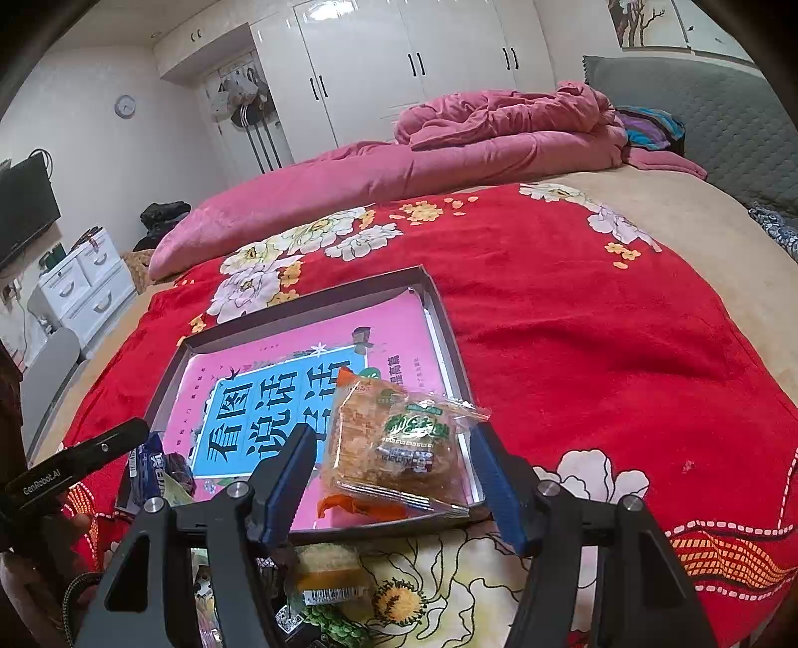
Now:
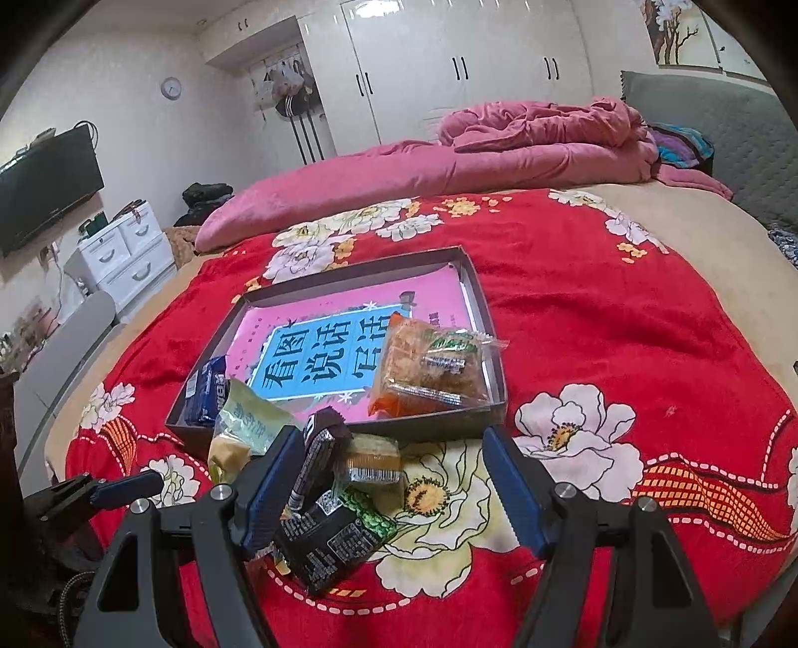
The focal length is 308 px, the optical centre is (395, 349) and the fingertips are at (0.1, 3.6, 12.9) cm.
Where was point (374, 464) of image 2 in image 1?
[331, 583]
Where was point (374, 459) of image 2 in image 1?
[330, 576]
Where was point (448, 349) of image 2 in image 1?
[409, 435]
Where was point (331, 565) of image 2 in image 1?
out of view
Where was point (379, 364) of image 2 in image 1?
[329, 436]
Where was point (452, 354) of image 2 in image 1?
[414, 442]
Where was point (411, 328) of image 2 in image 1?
[363, 392]
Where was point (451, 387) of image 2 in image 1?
[417, 482]
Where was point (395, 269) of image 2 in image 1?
[346, 300]
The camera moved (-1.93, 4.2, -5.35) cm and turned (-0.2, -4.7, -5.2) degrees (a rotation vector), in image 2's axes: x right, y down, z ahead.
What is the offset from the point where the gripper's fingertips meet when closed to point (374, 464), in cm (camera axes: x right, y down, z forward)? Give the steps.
Match in image 1: (331, 583)
Lens distortion: too large to triangulate
Estimated depth ≈ 16.9 cm
Right of the camera ≈ -1.2 cm
Down from the camera ≈ 6.6 cm
From the fingertips = (right, down, depth) - fingertips = (-1.2, 6.6, 16.9) - (0.1, 3.6, 12.9) = (-1.3, 3.0, 4.0) cm
Would the fingertips close on that exact spot? no
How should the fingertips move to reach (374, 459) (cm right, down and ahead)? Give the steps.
Match in image 1: (330, 576)
Lens distortion: too large to triangulate
Estimated depth ≈ 17.1 cm
Right of the camera ≈ -1.2 cm
Down from the camera ≈ 6.4 cm
From the fingertips = (right, down, depth) - fingertips = (-1.2, 6.4, 17.1) - (0.1, 3.6, 12.9) = (-1.3, 2.8, 4.2) cm
Would the fingertips close on that exact spot? no
